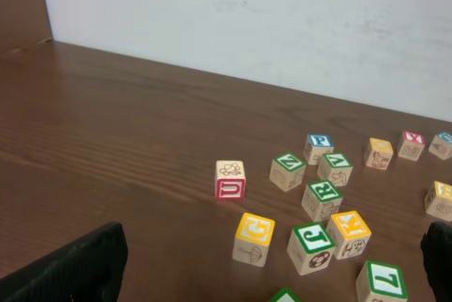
Query: The cube at (349, 231): nearer than 460 millimetres to the end effector's fingertips? Answer in JSON.
Result: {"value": true}
Query: Lateral shift needed to align the end effector with the wooden block at (287, 166)? [millimetres] Answer in JSON. Count right as positive.
Result: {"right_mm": 18}
Query: Give the depth of the wooden block at (287, 166) relative to the camera. [millimetres] Answer in JSON.
Result: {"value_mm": 352}
